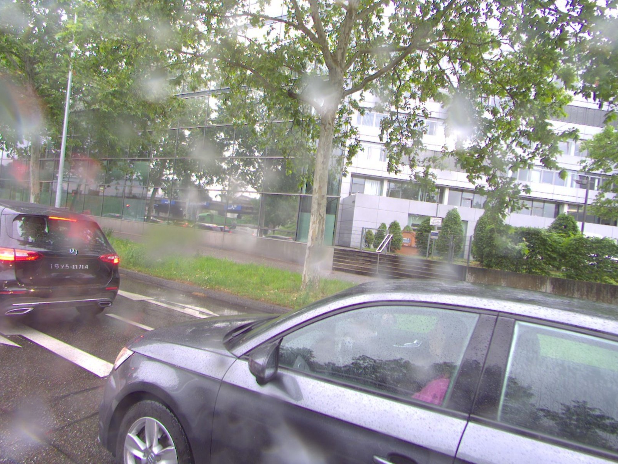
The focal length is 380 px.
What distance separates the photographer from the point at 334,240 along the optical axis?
1951 cm

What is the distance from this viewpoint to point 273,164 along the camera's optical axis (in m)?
31.9

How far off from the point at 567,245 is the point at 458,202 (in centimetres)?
3381

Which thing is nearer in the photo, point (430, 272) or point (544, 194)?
point (430, 272)

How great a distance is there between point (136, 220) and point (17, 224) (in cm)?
2456

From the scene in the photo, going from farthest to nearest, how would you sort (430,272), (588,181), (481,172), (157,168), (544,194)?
(544,194)
(157,168)
(588,181)
(430,272)
(481,172)

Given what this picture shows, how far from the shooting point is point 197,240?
2383 centimetres

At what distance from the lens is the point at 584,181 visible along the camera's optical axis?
19.2m

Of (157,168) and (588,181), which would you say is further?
(157,168)

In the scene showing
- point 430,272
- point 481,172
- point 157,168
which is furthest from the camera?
point 157,168

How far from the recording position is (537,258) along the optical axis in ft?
51.2

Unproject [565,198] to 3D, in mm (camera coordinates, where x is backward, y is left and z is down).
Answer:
(-47094, -30517, -3849)

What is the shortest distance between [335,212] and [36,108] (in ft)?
45.7

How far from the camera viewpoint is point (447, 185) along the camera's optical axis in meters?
45.4

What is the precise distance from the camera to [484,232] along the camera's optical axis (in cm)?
1777

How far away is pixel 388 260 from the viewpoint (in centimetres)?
1914

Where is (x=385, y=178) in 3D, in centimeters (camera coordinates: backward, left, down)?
(-4466, -876, -593)

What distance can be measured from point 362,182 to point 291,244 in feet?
90.5

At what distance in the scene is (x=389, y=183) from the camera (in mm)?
46024

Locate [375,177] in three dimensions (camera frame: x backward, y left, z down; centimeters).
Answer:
(-4452, -762, -602)

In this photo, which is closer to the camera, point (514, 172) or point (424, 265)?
point (514, 172)

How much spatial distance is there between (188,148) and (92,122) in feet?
80.2

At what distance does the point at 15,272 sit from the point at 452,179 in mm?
46265
